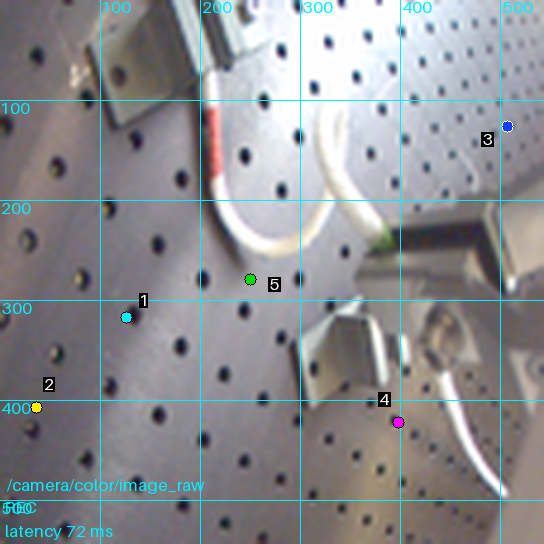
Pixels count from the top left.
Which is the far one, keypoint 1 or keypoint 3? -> Keypoint 3
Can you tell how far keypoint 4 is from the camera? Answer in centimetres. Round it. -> 30 centimeters
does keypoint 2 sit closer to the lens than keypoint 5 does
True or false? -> True
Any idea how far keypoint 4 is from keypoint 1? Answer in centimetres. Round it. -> 18 centimeters
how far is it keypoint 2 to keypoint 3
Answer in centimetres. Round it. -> 39 centimeters
